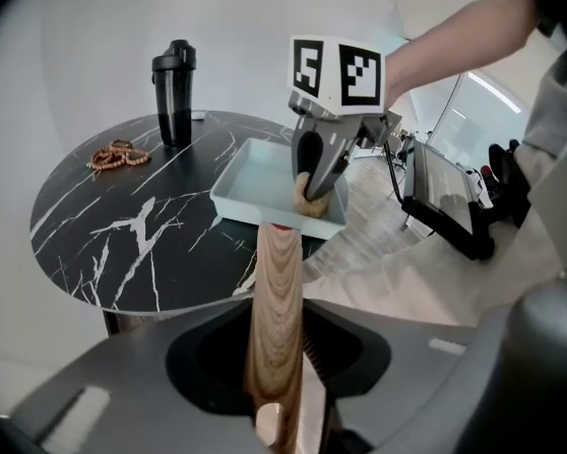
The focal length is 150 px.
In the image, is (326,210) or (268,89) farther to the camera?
(268,89)

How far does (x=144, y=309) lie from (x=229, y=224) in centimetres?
12.5

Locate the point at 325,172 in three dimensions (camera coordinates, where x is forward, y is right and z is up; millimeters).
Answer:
(178, 52, 67)

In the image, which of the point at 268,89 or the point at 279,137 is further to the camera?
the point at 268,89

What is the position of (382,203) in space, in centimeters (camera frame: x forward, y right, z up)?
(172.2, 122.9, 28.5)

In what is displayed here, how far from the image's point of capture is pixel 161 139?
28.5 centimetres

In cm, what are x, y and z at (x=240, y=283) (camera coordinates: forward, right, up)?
(14.0, -4.1, -5.5)

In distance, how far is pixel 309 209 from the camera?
0.725 ft

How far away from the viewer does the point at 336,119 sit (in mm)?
133

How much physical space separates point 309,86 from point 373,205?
1.813 meters

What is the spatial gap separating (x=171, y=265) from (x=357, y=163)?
2.920 metres

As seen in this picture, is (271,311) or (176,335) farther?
(271,311)

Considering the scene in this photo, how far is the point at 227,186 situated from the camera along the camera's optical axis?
19.9 centimetres

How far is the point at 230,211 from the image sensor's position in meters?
0.169

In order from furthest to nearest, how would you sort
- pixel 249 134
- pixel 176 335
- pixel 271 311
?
pixel 249 134 > pixel 271 311 > pixel 176 335

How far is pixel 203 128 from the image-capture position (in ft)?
1.234

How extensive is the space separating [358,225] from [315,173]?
1.271 meters

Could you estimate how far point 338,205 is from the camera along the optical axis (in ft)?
0.675

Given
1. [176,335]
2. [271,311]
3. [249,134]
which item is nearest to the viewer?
[176,335]

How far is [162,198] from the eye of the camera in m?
0.175

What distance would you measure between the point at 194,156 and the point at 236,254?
0.770ft

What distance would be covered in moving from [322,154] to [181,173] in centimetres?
22.4

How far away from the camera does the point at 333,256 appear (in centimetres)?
100.1
